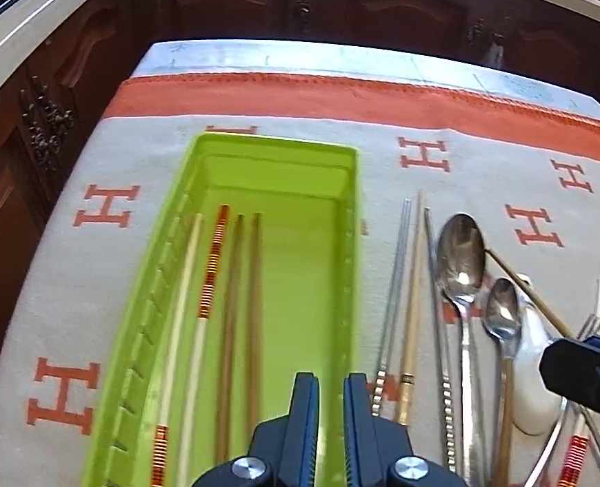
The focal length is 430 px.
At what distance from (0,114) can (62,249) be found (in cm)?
21.0

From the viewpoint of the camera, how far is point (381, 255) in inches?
11.43

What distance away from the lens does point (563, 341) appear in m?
0.115

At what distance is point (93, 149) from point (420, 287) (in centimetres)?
30.1

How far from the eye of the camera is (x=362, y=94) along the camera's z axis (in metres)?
0.424

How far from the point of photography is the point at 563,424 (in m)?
0.213

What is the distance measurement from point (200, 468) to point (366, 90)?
38.8cm

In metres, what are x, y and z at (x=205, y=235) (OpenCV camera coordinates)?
(-0.065, -0.006, 0.288)

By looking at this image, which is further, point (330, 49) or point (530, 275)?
point (330, 49)

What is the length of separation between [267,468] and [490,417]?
7.62 inches

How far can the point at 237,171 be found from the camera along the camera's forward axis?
309 mm

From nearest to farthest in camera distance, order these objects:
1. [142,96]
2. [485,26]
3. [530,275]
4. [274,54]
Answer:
[530,275] → [142,96] → [274,54] → [485,26]

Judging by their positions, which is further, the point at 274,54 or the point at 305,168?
the point at 274,54

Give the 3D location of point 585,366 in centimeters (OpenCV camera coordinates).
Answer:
(8.9, 3.7, 10.6)

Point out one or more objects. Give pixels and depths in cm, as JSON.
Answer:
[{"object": "green tray", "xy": [274, 169], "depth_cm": 30.5}]

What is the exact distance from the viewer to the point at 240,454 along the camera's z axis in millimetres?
198

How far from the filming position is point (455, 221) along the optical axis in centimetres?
28.3

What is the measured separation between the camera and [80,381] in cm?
21.7
